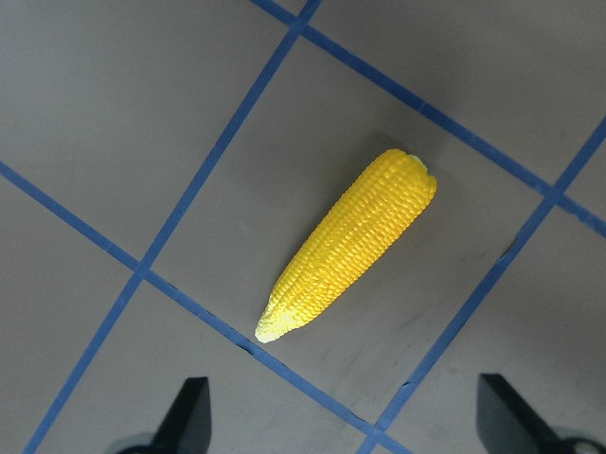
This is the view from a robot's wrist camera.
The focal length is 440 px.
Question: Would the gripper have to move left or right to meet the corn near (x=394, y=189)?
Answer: Right, no doubt.

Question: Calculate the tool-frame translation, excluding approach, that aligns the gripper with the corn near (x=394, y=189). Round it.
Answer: The gripper should go 5 cm right and 7 cm up.

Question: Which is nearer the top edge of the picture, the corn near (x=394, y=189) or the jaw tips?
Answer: The corn near (x=394, y=189) is closer to the top edge than the jaw tips.

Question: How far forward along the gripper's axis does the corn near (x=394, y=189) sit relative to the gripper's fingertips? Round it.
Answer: 15 cm.

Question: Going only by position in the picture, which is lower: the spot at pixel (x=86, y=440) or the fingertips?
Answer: In the picture, the spot at pixel (x=86, y=440) appears lower than the fingertips.

